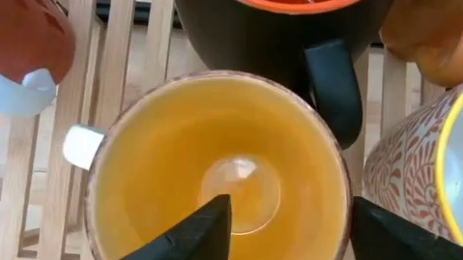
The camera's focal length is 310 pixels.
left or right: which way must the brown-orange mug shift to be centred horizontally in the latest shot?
left

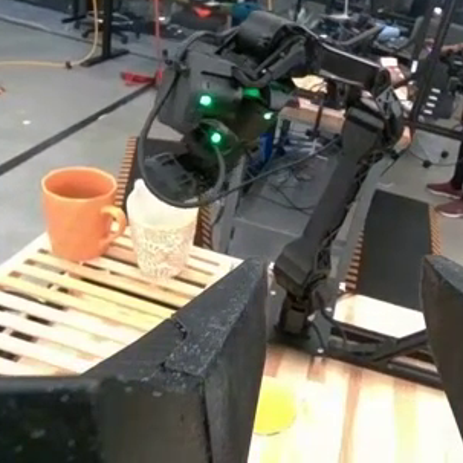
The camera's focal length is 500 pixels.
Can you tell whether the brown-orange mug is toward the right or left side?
left

